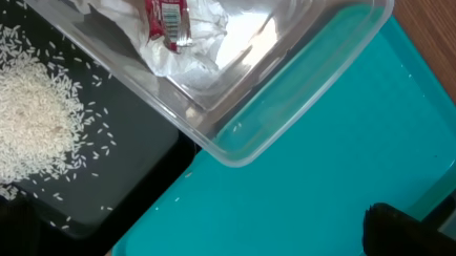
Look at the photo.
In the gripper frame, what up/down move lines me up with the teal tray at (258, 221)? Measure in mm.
down by 246 mm
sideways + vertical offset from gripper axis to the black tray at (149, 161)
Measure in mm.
left by 57 mm, then down by 148 mm
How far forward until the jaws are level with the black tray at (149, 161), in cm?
22.2 cm
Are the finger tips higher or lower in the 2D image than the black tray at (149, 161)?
lower
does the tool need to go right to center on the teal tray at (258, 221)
yes
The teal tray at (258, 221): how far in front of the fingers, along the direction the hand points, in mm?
232 mm
